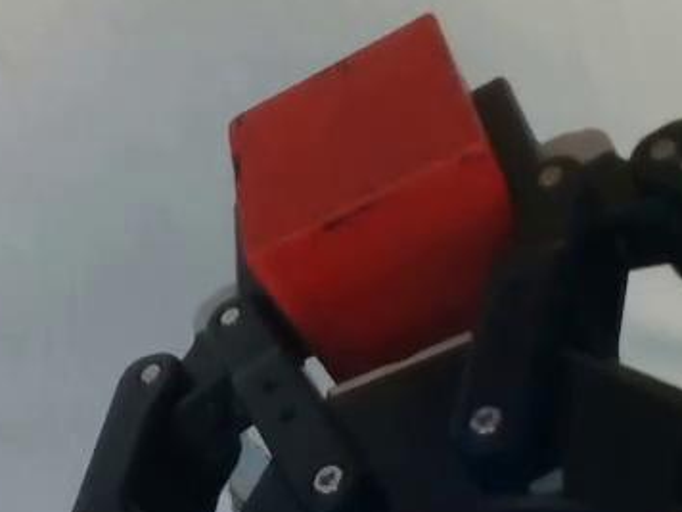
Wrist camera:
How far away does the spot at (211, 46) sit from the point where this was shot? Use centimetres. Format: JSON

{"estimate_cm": 50.8}

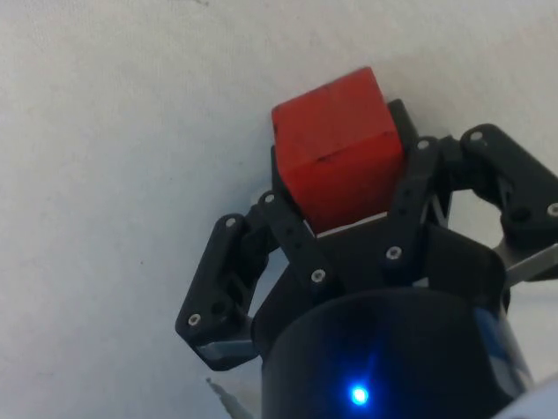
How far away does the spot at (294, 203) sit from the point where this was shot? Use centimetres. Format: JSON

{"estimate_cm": 22.2}

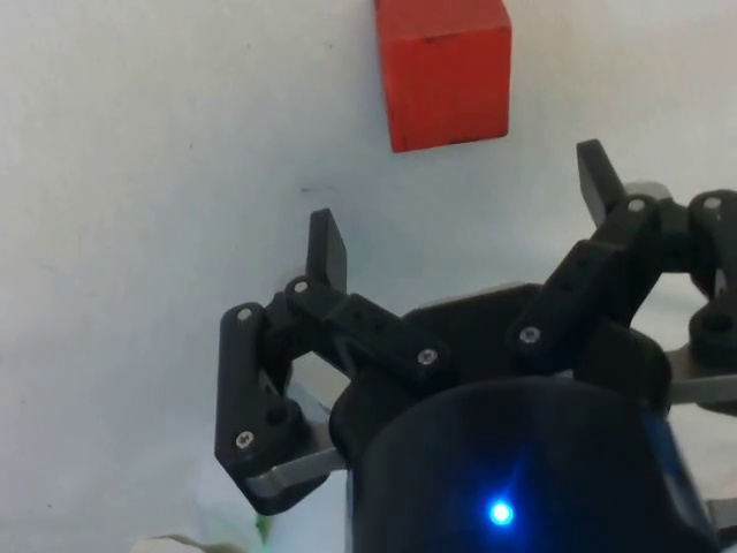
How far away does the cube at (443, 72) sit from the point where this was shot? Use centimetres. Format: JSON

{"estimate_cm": 26.8}

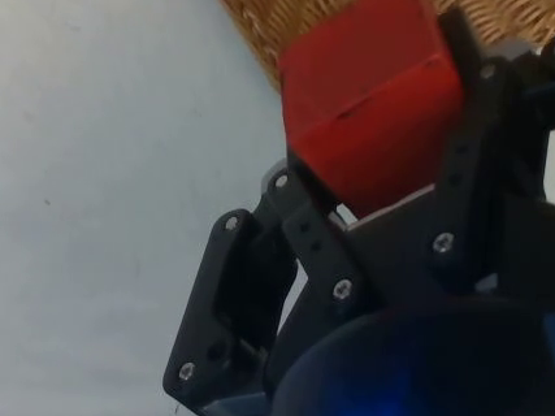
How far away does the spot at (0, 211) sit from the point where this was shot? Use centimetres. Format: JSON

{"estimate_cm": 54.7}

